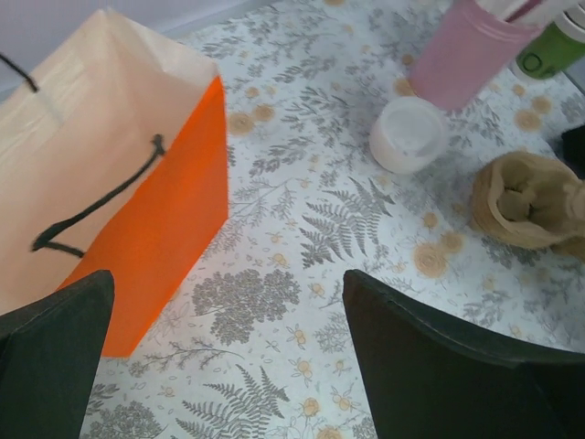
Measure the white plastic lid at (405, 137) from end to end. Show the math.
True size ≈ 10.6 cm
Opposite edges: (380, 163), (436, 107)
Apparent size = √((436 − 380)² + (163 − 107)²) = 79 px
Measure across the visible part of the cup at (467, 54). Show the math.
True size ≈ 9.2 cm
Opposite edges: (435, 35), (496, 72)
Apparent size = √((496 − 435)² + (72 − 35)²) = 71 px
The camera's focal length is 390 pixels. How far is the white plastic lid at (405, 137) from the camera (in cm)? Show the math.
Depth = focal length × true size / apparent size = 390 × 10.6 / 79 = 52.3 cm
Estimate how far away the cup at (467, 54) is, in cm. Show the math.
Depth = focal length × true size / apparent size = 390 × 9.2 / 71 = 50.5 cm
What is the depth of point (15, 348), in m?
0.082
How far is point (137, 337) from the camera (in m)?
0.434
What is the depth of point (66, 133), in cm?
31.3
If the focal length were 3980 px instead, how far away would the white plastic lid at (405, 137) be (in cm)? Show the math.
Depth = focal length × true size / apparent size = 3980 × 10.6 / 79 = 534.0 cm
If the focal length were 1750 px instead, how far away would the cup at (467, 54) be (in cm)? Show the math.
Depth = focal length × true size / apparent size = 1750 × 9.2 / 71 = 226.8 cm
